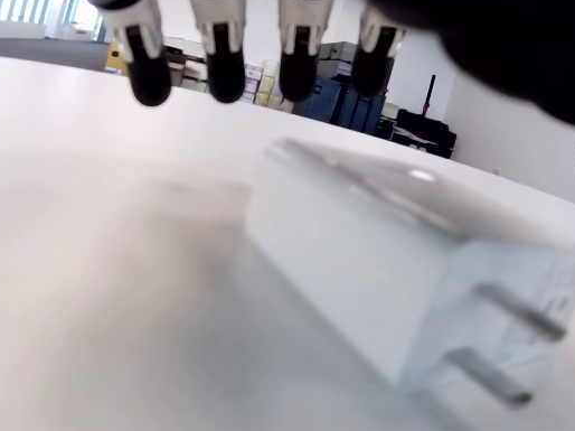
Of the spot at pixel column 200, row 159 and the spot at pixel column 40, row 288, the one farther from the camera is the spot at pixel column 200, row 159.
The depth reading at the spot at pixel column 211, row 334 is 7.4 centimetres.
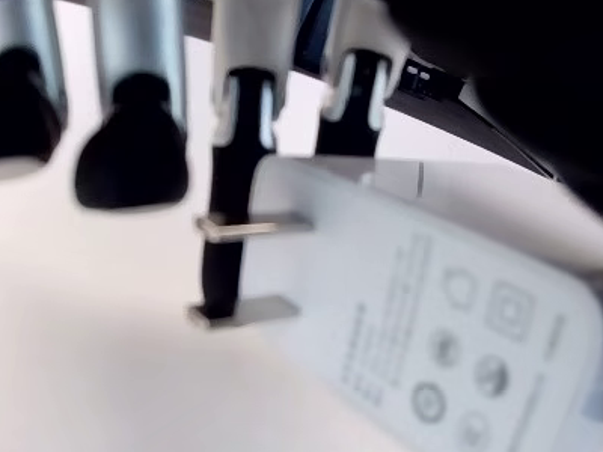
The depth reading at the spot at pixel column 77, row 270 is 14.9 centimetres.
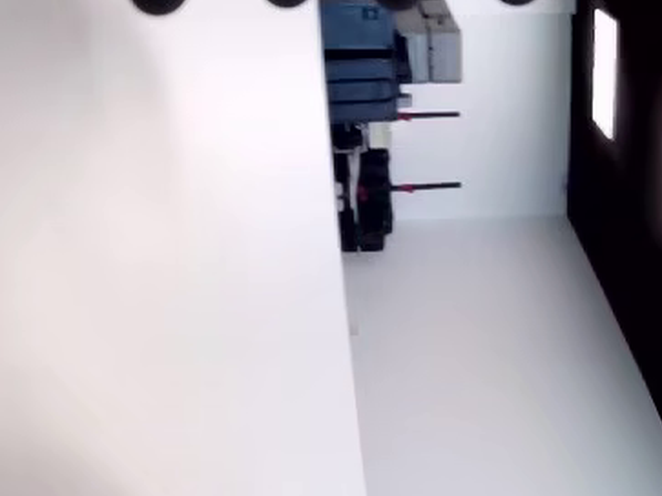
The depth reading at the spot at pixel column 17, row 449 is 9.5 centimetres.
